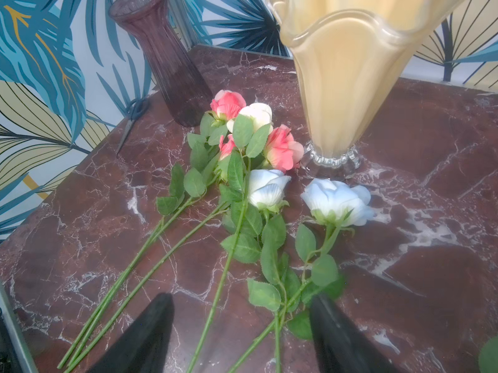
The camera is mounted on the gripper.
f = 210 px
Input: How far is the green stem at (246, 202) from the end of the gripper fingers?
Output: 21.3 centimeters.
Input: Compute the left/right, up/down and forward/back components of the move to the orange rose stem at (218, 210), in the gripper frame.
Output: 3.8 centimeters to the left, 11.2 centimeters down, 24.1 centimeters forward.
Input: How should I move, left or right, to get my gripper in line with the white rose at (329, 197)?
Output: Right.
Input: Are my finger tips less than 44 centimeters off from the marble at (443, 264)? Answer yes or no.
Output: Yes.
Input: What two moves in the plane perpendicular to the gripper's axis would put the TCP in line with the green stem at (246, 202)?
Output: 0.7 centimeters to the right, 7.2 centimeters down.
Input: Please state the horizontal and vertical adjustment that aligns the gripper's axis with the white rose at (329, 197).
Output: 11.3 centimeters to the right, 4.8 centimeters down.
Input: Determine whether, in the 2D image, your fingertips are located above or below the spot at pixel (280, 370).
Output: Above.
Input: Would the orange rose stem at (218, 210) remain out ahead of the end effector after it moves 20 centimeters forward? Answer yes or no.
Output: Yes.
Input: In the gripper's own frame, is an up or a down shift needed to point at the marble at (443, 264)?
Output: Down.
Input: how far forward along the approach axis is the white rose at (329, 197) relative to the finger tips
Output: 17.3 centimeters.
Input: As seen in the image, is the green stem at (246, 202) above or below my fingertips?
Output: Above.
